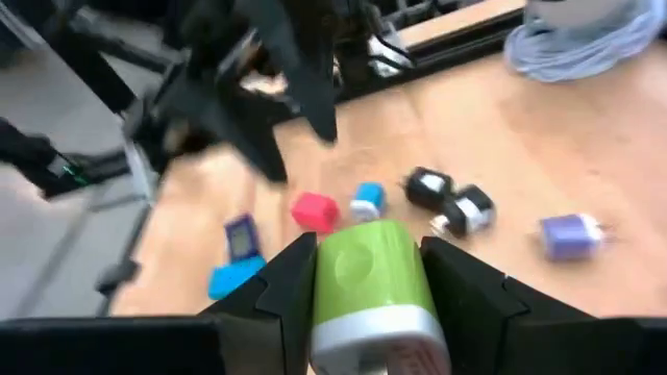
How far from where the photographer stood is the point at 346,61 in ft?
1.631

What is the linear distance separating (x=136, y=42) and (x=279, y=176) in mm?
461

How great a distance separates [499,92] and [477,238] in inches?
8.93

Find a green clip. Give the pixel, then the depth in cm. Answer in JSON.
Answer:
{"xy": [371, 281], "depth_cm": 7.6}

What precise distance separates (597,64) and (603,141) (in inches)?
4.61

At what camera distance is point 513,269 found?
28.2 cm

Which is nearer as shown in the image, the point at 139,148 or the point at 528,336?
the point at 528,336

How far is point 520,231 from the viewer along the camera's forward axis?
0.301 metres

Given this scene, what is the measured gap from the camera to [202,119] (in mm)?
178

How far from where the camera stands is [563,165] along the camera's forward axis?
0.332 metres

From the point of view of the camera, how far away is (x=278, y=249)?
0.382 meters

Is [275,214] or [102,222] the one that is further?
[102,222]

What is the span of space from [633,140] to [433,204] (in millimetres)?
205

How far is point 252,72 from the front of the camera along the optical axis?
22.1cm

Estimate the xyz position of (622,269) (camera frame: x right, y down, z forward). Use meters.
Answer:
(0.220, 0.062, 0.254)

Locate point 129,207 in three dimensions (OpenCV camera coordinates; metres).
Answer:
(-1.273, 0.118, 2.071)

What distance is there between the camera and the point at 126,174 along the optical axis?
2.020ft

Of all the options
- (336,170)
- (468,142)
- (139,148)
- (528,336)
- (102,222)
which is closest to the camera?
(528,336)
